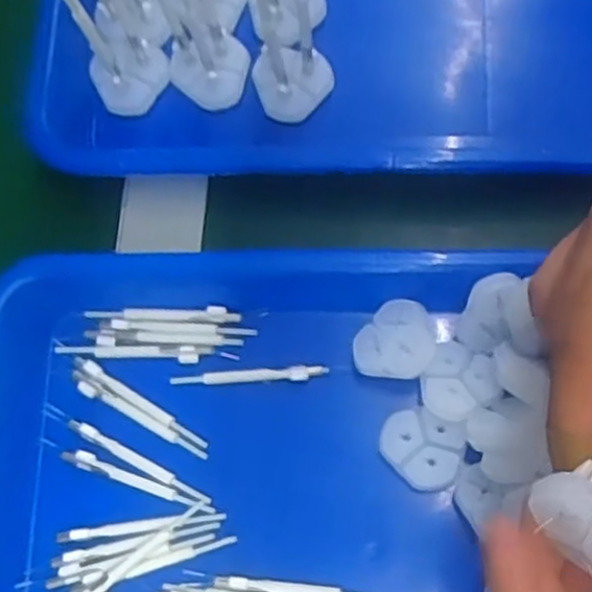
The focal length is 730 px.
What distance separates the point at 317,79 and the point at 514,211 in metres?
0.113

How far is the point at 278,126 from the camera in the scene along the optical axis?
1.209 feet

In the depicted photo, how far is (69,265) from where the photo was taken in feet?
1.090

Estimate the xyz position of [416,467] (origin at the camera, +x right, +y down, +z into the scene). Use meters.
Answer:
(0.050, 0.072, 0.299)

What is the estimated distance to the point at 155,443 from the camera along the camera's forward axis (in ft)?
1.049

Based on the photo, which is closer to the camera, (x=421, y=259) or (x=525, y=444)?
(x=525, y=444)

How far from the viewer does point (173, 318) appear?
1.114 ft

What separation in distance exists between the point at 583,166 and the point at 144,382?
21.7 centimetres

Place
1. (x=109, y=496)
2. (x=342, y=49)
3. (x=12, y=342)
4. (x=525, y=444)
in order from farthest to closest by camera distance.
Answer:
(x=342, y=49) → (x=12, y=342) → (x=109, y=496) → (x=525, y=444)

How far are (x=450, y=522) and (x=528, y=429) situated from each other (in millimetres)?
53

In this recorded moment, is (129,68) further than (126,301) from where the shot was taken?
Yes

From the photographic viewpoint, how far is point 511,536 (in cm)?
18.8

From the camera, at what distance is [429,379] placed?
0.998 ft

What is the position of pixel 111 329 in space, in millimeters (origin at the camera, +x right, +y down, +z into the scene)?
(-82, 17, 340)

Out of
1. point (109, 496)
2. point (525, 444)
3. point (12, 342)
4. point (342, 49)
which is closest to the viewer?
point (525, 444)

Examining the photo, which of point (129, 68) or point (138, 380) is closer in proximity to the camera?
point (138, 380)

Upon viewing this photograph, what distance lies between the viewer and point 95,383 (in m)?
0.331

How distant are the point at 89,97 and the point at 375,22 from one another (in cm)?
14.5

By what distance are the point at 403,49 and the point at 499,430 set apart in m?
0.202

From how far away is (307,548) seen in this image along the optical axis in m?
0.295

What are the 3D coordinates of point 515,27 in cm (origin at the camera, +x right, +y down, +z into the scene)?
(10.9, -13.0, 37.7)

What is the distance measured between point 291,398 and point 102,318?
0.093m

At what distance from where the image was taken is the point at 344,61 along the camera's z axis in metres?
0.378
